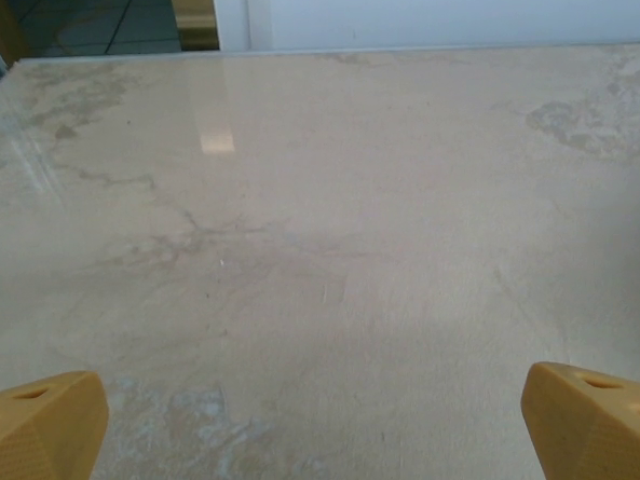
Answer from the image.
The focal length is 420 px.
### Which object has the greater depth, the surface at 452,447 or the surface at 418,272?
the surface at 418,272

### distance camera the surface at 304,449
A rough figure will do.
approximately 0.16 meters

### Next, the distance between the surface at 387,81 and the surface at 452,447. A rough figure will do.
approximately 0.31 meters

